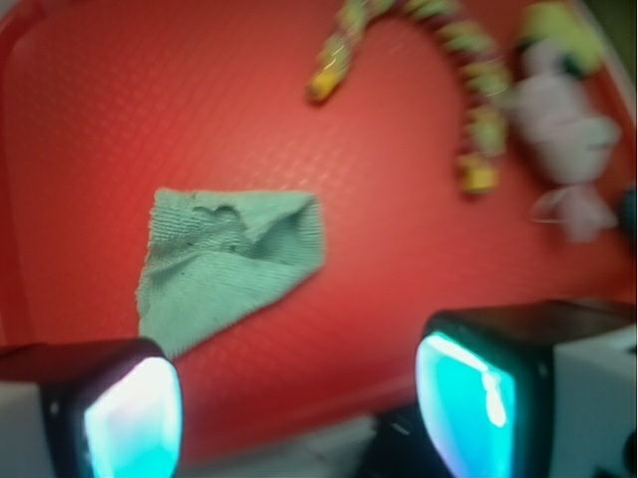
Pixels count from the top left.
camera depth of the spot at pixel (597, 53): 7.1 inches
camera distance the spot at pixel (38, 95) minus the spot at pixel (290, 452): 1.1 inches
the spot at pixel (574, 284) z-depth: 7.2 inches
the spot at pixel (326, 220) to the spot at pixel (290, 452) dist: 4.9 inches
distance between the spot at pixel (313, 95) and the spot at pixel (574, 284): 7.5 inches
the spot at pixel (535, 185) camera depth: 7.5 inches
the spot at pixel (313, 95) depth from viewpoint: 7.5 inches
dist the spot at pixel (535, 185) to the spot at pixel (597, 53): 3.8 inches
